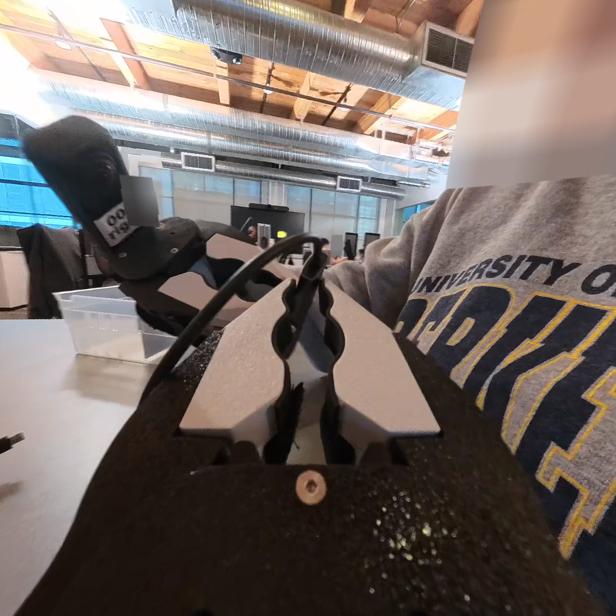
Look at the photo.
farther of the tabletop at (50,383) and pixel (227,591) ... the tabletop at (50,383)
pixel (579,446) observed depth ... 12 cm
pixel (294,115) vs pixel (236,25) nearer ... pixel (236,25)
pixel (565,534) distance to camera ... 12 cm
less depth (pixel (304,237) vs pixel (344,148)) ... pixel (304,237)
